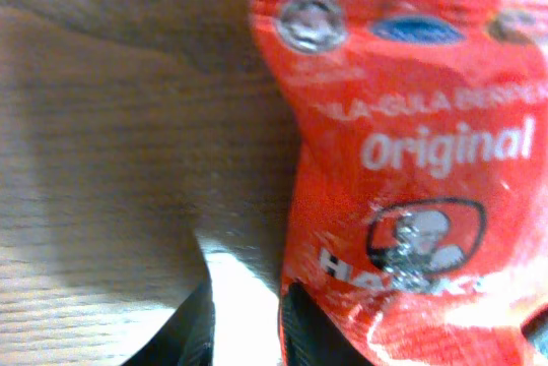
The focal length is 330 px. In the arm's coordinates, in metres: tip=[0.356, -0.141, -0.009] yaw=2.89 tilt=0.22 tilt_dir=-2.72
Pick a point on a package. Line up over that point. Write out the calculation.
Package: pixel (422, 81)
Where the gripper would land: (241, 295)
Error right in the image ≈ 0.035 m
Error up in the image ≈ 0.062 m
Image right, in the arm's axes = (cos(yaw), sin(yaw)) = (cos(2.89), sin(2.89)) = (-0.969, 0.249)
Image up, in the arm's axes = (-sin(yaw), cos(yaw)) = (-0.249, -0.969)
Move = error right × image right + error up × image up = 0.035 × (-0.969, 0.249) + 0.062 × (-0.249, -0.969) = (-0.049, -0.051) m
New position = tip + move = (0.356, -0.141) + (-0.049, -0.051) = (0.307, -0.192) m
Length of the move = √((-0.049)² + (-0.051)²) = 0.071 m
Already lined up (within 0.02 m)? 0.071 ≥ 0.02, so no
